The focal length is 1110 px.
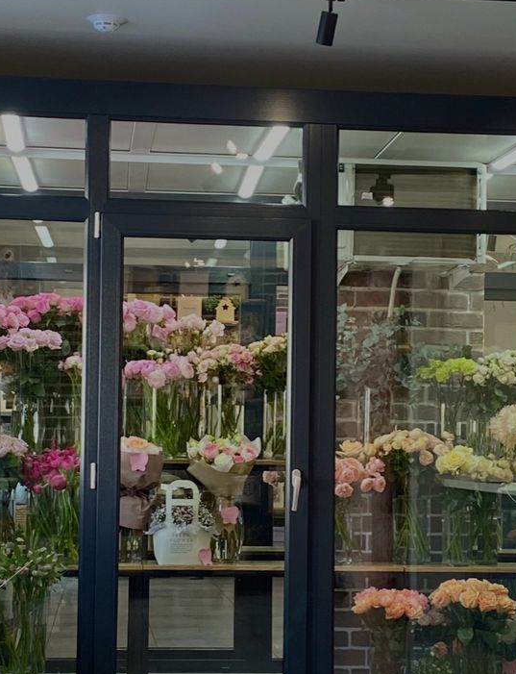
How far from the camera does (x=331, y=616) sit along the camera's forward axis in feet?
12.9

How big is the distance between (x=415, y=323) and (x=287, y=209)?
0.62 m

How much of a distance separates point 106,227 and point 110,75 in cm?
73

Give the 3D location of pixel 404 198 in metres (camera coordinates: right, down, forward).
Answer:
(0.53, -0.50, 4.06)

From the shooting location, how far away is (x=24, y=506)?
3.86 metres

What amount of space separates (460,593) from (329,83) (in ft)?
6.62

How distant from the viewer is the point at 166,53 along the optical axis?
405 cm

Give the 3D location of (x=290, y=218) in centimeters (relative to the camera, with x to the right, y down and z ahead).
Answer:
(12, -42, 400)

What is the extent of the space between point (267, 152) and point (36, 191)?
2.74 feet

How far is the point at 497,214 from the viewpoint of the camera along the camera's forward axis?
4088mm

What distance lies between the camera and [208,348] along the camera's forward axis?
3967 millimetres

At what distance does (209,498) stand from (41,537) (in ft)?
1.99

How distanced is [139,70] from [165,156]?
48cm

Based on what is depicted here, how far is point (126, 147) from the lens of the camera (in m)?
3.95

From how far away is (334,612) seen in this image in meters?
3.94

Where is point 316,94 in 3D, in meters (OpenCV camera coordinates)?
(0.21, -0.87, 4.02)

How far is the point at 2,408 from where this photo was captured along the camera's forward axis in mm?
3861

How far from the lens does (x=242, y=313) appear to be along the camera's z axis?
3986 mm
